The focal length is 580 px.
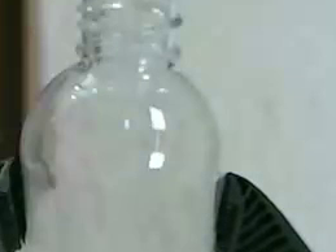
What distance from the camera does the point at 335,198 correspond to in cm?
35.4

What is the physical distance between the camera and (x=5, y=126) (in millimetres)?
346

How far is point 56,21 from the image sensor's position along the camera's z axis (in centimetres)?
37.5

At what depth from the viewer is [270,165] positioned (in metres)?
0.358

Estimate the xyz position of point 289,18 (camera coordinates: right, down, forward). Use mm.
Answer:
(82, -72, 398)

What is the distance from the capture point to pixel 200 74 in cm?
37.5

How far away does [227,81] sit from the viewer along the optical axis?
0.376 meters

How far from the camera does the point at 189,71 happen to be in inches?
14.79

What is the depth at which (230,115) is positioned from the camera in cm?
36.7

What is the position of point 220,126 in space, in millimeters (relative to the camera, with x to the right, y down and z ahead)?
(32, 0, 363)

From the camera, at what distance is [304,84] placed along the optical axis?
1.249ft

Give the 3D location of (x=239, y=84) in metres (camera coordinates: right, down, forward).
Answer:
(0.045, -0.026, 0.376)
